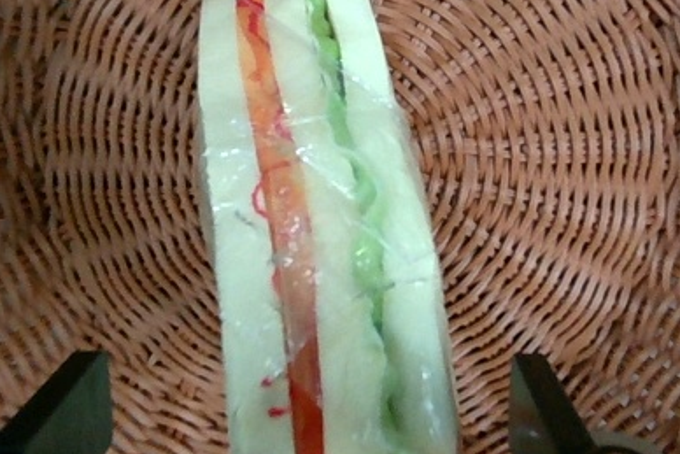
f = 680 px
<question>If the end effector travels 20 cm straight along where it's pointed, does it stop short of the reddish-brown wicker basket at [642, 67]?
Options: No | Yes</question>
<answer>No</answer>
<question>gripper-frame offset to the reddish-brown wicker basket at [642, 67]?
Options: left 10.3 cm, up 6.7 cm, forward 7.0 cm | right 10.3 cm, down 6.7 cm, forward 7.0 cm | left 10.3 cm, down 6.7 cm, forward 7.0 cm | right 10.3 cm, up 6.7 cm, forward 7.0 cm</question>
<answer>right 10.3 cm, up 6.7 cm, forward 7.0 cm</answer>
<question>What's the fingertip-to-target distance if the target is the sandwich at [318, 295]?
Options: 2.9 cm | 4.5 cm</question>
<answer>2.9 cm</answer>
